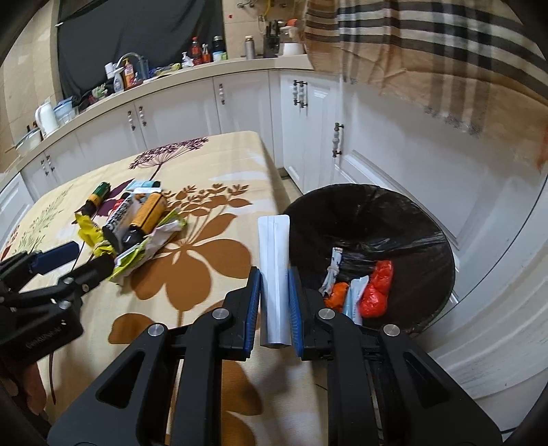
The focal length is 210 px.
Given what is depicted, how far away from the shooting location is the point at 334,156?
64.2cm

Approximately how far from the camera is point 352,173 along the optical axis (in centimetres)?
60.5

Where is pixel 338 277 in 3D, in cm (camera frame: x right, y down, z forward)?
(10.9, 9.8, 34.6)

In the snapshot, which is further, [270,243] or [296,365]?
[270,243]

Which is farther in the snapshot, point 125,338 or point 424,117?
point 424,117

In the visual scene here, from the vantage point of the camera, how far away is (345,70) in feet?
1.274

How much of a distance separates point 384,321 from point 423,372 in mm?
262

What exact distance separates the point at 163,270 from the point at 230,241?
64 mm

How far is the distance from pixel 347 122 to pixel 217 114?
0.733 meters

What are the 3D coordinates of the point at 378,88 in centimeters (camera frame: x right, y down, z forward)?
(19.7, -25.2, 31.0)

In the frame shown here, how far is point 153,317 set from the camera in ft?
0.412

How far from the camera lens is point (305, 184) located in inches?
40.78

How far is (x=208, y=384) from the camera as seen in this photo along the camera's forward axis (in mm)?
45

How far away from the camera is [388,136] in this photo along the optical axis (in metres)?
0.414

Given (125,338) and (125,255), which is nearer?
(125,338)

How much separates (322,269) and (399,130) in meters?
0.339

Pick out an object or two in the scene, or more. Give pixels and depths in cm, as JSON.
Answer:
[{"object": "flat white packet", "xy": [273, 271], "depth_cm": 11.8}, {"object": "black-lined bin", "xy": [370, 254], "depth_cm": 35.5}, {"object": "table", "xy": [206, 274], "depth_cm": 15.4}]

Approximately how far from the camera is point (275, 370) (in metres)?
0.101
